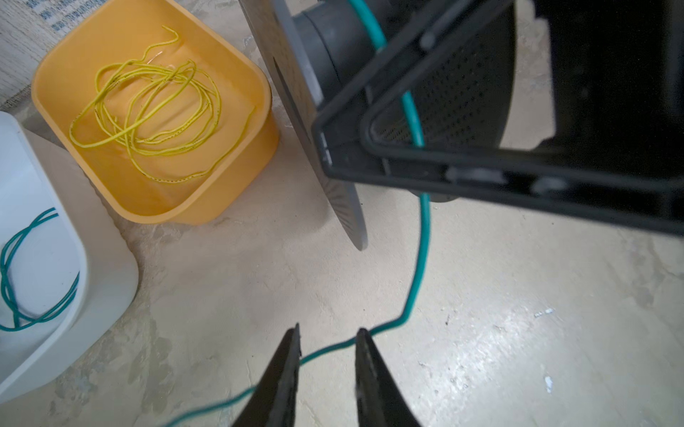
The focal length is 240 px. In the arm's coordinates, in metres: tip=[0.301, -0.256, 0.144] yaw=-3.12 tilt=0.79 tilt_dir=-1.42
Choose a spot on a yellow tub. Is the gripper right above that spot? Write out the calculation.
Yellow tub: pixel (112, 37)
Spot straight below the gripper: (343, 313)
Gap right in the image ~ -0.262 m
Gap up in the image ~ 0.285 m
Image right, in the arm's axes = (cos(yaw), sin(yaw)) = (cos(-3.12), sin(-3.12)) = (-1.000, -0.022)
Image up, in the arm's axes = (-sin(yaw), cos(yaw)) = (0.022, -1.000)
Move = gap right * image right + gap up * image up = -0.262 * (-1.000, -0.022) + 0.285 * (0.022, -1.000) = (0.268, -0.279) m
Goal = tip + move = (0.301, -0.256) + (0.268, -0.279) = (0.569, -0.535) m
Distance to move = sqrt(0.268**2 + (-0.279)**2) = 0.387 m
Lined up (within 0.02 m)? 0.387 >= 0.02, so no
